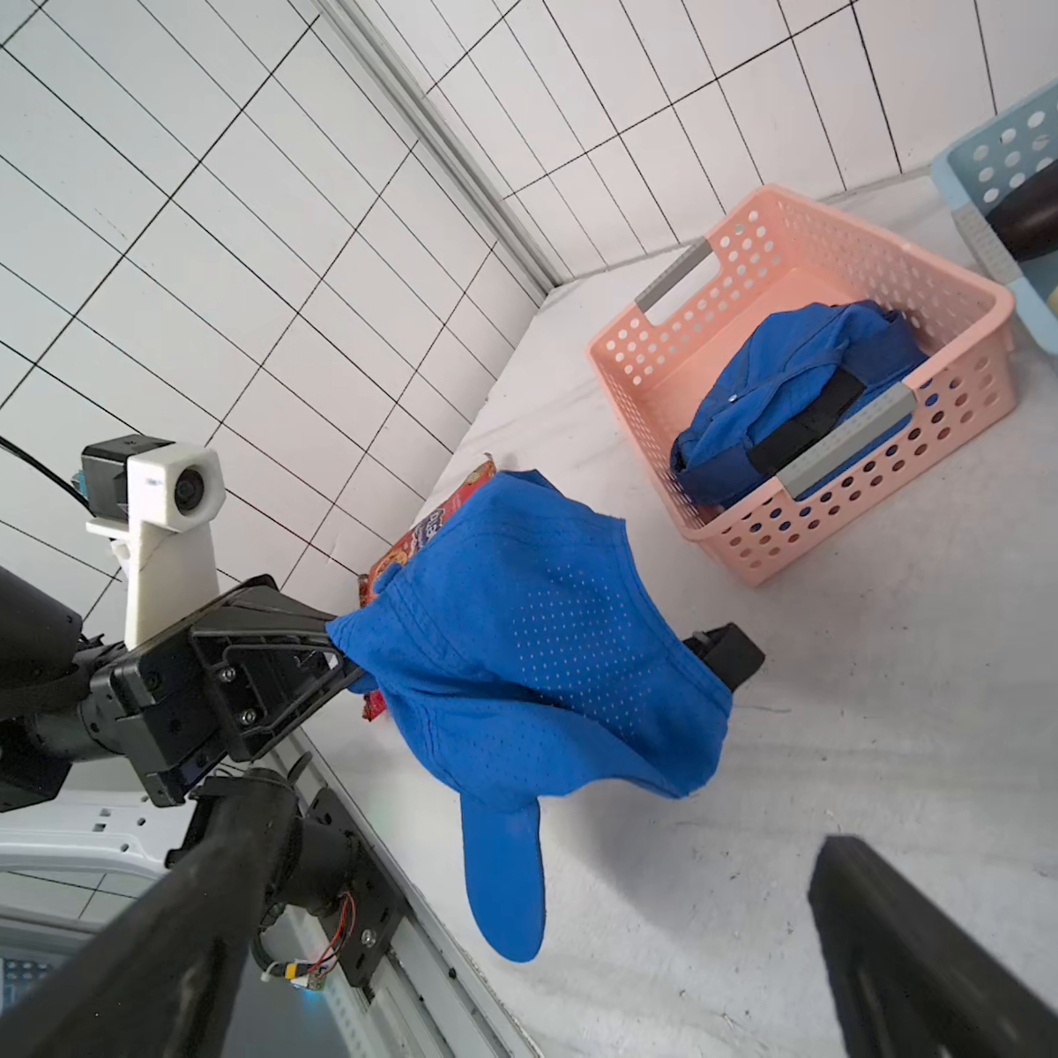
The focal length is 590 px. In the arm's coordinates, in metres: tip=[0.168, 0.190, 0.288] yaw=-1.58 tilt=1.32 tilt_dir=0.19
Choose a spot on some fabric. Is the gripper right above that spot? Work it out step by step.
Fabric: pixel (512, 718)
Where the gripper would land: (946, 1056)
Error right in the picture ≈ -0.058 m
Error up in the picture ≈ 0.069 m
Picture right, in the arm's axes = (cos(yaw), sin(yaw)) = (cos(-1.58), sin(-1.58)) = (-0.009, -1.000)
Picture up, in the arm's axes = (-sin(yaw), cos(yaw)) = (1.000, -0.009)
Move = error right * picture right + error up * picture up = -0.058 * (-0.009, -1.000) + 0.069 * (1.000, -0.009) = (0.070, 0.057) m
New position = tip + move = (0.168, 0.190) + (0.070, 0.057) = (0.238, 0.247) m
Length of the move = sqrt(0.070^2 + 0.057^2) = 0.090 m
Lined up (within 0.02 m)? 0.090 >= 0.02, so no
